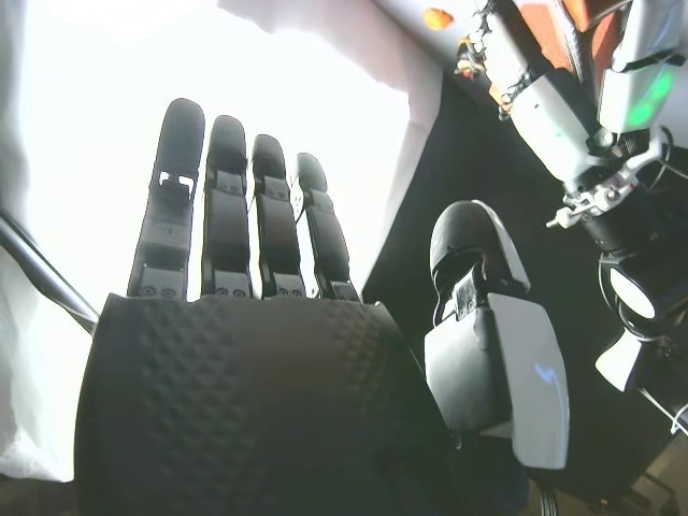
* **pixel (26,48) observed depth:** 34.0 cm
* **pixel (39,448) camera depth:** 49.5 cm
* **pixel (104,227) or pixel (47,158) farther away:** pixel (104,227)
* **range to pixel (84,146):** 40.9 cm
